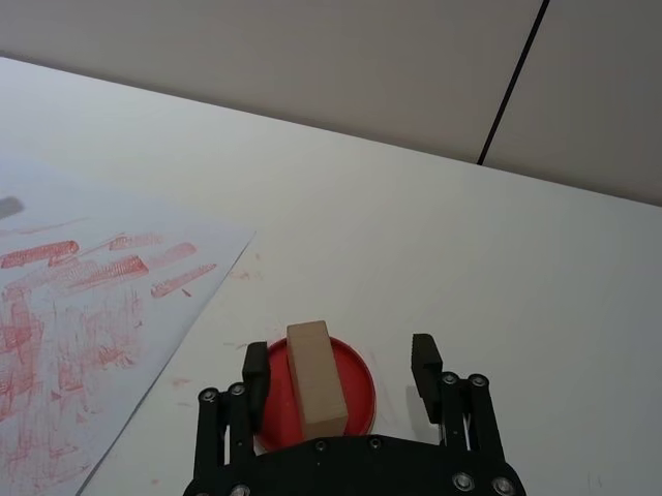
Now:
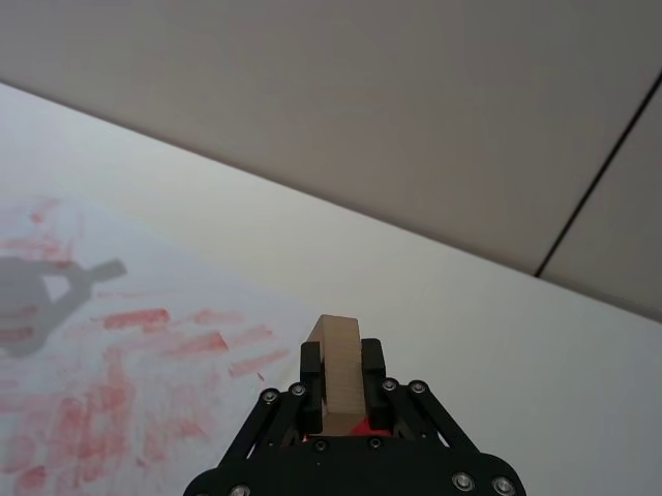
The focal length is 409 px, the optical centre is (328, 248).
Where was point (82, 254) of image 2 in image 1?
out of view
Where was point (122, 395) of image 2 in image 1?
[28, 332]
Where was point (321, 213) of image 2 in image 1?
[244, 125]
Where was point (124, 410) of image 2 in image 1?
[32, 347]
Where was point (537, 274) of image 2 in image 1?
[479, 162]
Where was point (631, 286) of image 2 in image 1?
[568, 159]
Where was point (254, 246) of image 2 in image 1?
[172, 166]
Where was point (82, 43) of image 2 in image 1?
out of view
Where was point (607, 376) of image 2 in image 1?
[547, 248]
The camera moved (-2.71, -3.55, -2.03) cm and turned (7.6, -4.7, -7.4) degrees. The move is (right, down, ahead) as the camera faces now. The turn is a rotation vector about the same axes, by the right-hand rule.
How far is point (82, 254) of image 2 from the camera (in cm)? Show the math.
Same point in image 1: out of view, so can't triangulate
Estimated depth: about 34.2 cm
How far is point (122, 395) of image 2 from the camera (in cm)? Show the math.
Same point in image 1: (28, 332)
Lens distortion: small
With the camera's turn undone = (28, 332) rotated by (-7.6, 4.7, 7.4) degrees = (58, 347)
Disparity in x = 58 - 122 = -64 px
Pixels from centre = 58 - 328 = -270 px
Depth = (focal length * move right - pixels from centre * move ahead) / disparity = (409 * (-2.71) - (-270) * (-2.03)) / (-64) = (-1108.39 - 548.1) / (-64) = -1656.49 / (-64) = 25.9 cm
